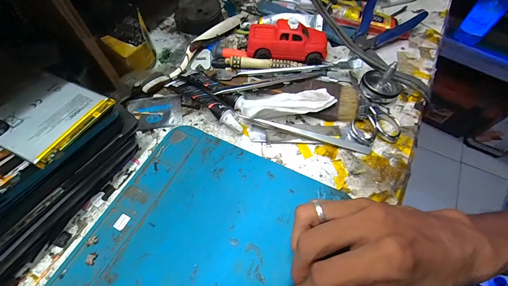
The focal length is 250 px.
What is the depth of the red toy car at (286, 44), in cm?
29.3
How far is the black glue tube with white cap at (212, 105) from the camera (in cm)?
26.6
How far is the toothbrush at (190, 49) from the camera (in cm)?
31.0
